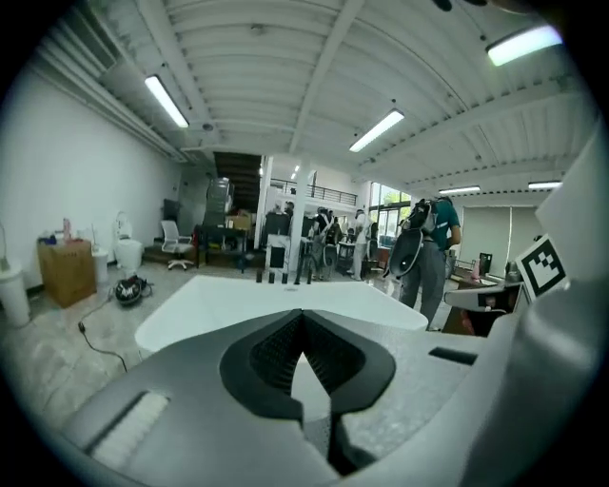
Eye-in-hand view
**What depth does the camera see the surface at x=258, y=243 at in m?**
about 3.45 m

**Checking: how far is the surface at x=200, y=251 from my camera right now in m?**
about 2.60 m

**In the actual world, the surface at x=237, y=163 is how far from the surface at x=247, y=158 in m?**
about 0.31 m

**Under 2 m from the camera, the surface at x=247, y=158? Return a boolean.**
false

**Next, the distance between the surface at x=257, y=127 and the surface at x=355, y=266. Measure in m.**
about 3.60 m

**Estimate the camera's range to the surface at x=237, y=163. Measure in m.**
about 3.32 m

